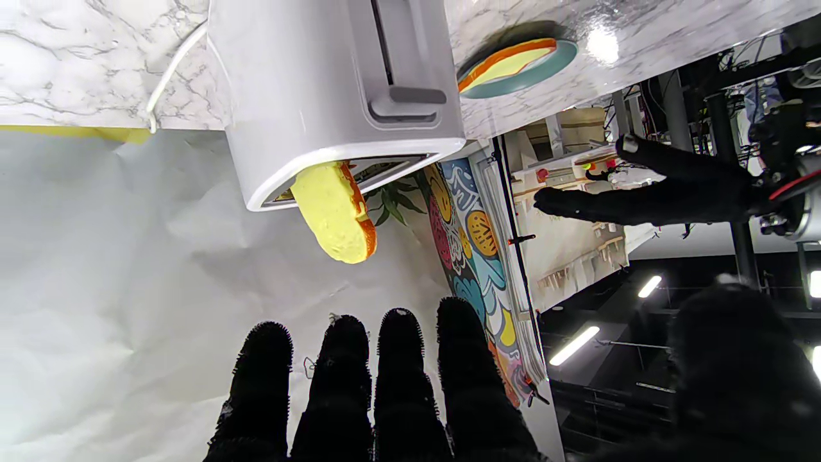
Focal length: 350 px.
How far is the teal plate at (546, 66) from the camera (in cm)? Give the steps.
True size: about 16.3 cm
Edge pixels: (480, 98), (576, 46)
Apparent size = sqrt((576 - 480)^2 + (98 - 46)^2) = 109 px
Distance = focal length * true size / apparent size = 350 * 16.3 / 109 = 52.3 cm
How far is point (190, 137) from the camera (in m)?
0.846
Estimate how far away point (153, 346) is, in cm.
71.1
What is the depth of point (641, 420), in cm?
304.4
